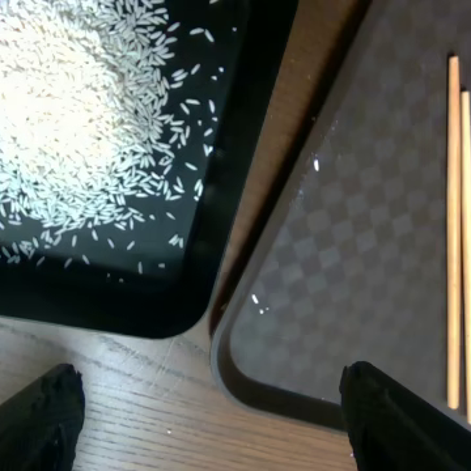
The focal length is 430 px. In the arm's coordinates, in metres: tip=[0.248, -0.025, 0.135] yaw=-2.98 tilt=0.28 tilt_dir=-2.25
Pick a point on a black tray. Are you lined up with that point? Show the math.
Black tray: at (98, 296)
Going straight down, the gripper lands at: (151, 228)
Error right in the picture ≈ -0.030 m
Error up in the picture ≈ -0.035 m
Picture right, in the arm's axes = (cos(yaw), sin(yaw)) = (cos(-2.98), sin(-2.98)) = (-0.987, -0.161)
Picture up, in the arm's axes = (-sin(yaw), cos(yaw)) = (0.161, -0.987)
Move = error right × picture right + error up × picture up = -0.030 × (-0.987, -0.161) + (-0.035) × (0.161, -0.987) = (0.024, 0.039) m
New position = tip + move = (0.248, -0.025) + (0.024, 0.039) = (0.272, 0.014) m
Length of the move = √(0.024² + 0.039²) = 0.046 m
Lined up (within 0.02 m)? 0.046 ≥ 0.02, so no
